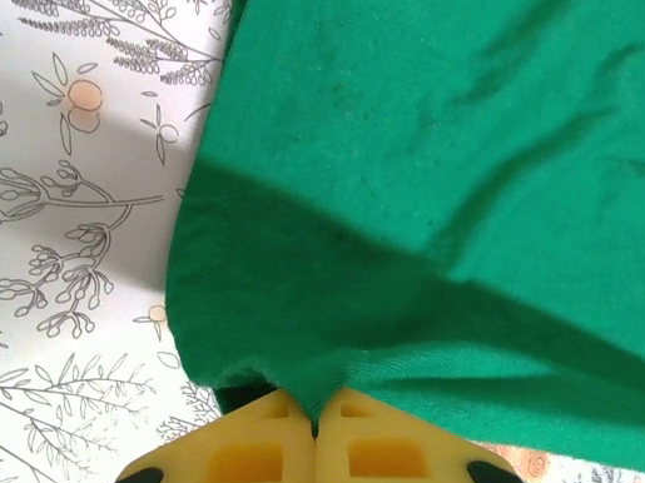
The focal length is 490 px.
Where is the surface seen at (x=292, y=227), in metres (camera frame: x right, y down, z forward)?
(-0.012, -0.006, 0.197)

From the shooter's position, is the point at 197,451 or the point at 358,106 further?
the point at 358,106

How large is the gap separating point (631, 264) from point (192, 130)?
0.280 m

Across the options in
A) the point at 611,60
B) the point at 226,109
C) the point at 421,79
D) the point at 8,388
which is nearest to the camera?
the point at 8,388

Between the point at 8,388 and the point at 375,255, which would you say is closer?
the point at 8,388

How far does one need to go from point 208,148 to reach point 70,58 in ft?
0.176

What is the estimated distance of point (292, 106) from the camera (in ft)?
0.653

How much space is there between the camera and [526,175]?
0.262 m

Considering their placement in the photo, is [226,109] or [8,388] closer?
[8,388]

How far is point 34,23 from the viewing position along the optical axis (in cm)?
14.8

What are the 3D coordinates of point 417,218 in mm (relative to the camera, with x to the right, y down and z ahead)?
(44, -11, 229)

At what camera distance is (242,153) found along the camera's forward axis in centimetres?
18.7

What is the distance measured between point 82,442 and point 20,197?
0.262 feet

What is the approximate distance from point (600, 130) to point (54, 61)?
0.292 meters

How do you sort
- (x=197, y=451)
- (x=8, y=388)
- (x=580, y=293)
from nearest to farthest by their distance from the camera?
(x=197, y=451) < (x=8, y=388) < (x=580, y=293)

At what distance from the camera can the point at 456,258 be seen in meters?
0.236

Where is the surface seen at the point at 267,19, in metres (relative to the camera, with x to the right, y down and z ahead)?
(-0.022, -0.089, 0.193)

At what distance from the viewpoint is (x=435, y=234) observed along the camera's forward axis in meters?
0.234

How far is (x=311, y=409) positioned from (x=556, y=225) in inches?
9.47

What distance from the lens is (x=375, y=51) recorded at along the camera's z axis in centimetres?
22.0

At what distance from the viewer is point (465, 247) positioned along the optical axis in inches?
9.40

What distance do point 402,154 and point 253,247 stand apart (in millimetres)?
85

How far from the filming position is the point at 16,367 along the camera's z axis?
14.4 centimetres
